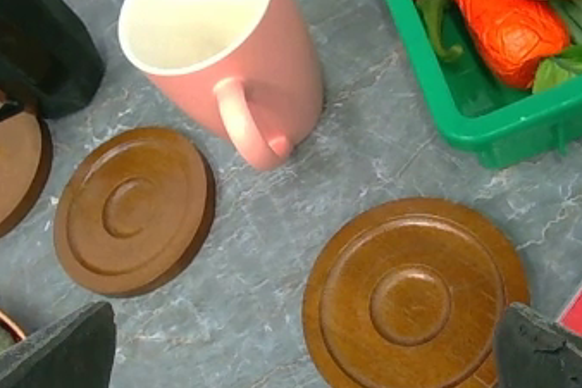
Prompt: If the photo were rotated 360 degrees, which side would the brown wooden coaster at pixel x=410, y=287 end up on, right or left?
Response: right

Prompt: Swiping the pink mug at pixel x=212, y=25 toward the gripper: left or right, from the camera's view?
Response: right

